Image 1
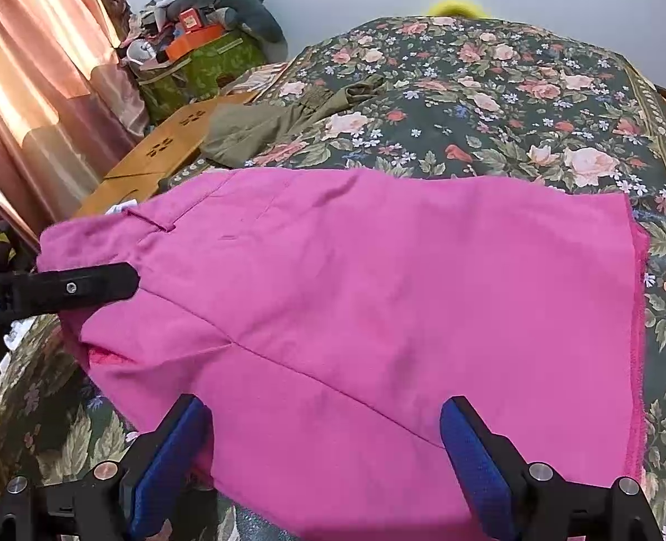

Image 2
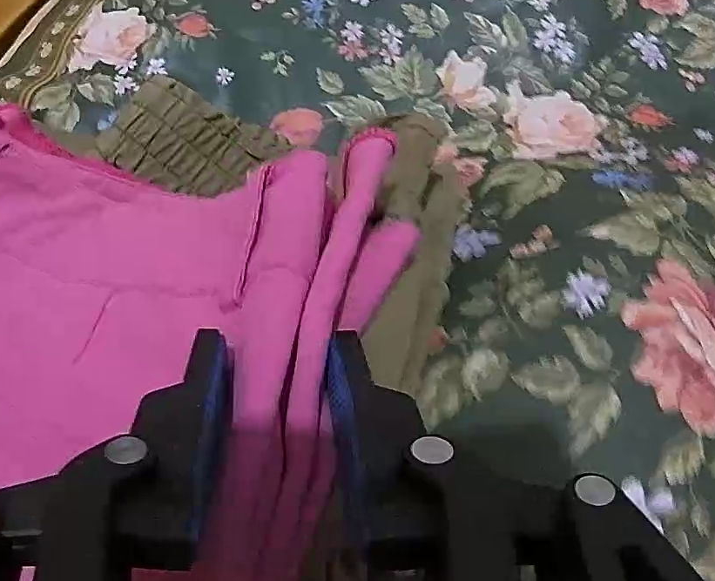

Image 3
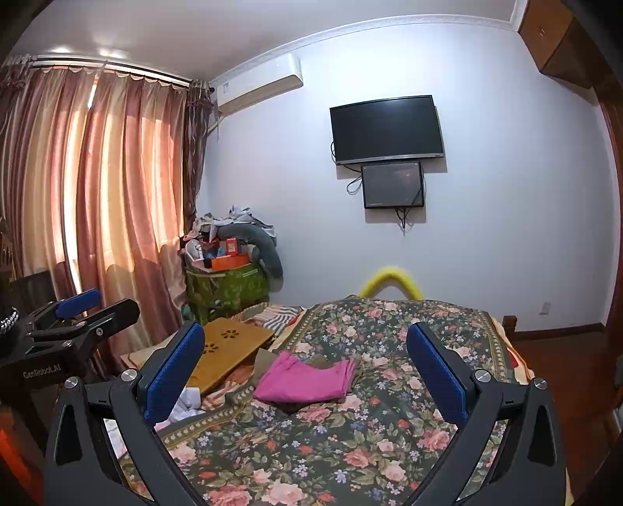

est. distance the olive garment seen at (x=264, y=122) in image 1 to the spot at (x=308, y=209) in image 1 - 41.4 cm
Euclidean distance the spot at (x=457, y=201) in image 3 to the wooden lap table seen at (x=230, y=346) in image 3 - 150.5 cm
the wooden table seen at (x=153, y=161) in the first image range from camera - 70.1 cm
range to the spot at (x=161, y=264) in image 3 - 163.8 cm
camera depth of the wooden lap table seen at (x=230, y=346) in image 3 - 86.2 cm
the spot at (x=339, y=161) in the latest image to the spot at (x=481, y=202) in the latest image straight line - 99.1 cm
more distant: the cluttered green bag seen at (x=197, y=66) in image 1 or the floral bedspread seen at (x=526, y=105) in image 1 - The cluttered green bag
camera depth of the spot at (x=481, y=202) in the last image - 120.3 cm
